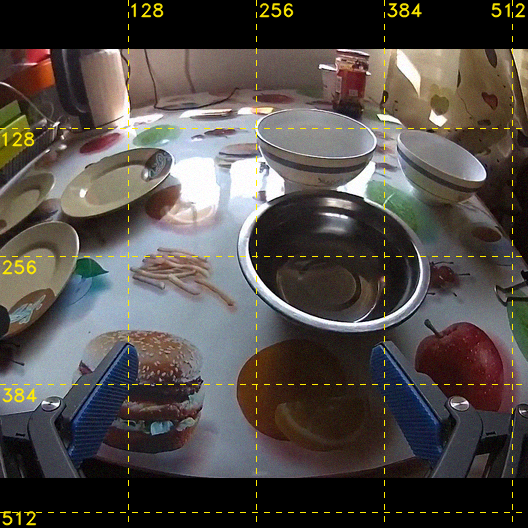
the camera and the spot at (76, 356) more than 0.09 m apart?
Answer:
yes
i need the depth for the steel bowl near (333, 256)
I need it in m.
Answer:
0.216 m
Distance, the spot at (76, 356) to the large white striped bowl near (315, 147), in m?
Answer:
0.280 m
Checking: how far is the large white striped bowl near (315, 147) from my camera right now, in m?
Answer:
0.262 m
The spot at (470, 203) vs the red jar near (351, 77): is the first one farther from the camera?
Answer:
no
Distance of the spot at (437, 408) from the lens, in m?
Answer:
0.063 m
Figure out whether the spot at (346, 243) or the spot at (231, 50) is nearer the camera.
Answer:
the spot at (346, 243)
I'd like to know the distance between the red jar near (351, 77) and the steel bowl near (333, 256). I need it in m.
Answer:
0.406 m
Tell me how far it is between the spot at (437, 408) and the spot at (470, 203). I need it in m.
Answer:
0.325 m
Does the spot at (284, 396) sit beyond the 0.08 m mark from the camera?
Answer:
yes
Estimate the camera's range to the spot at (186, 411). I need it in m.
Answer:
0.140 m
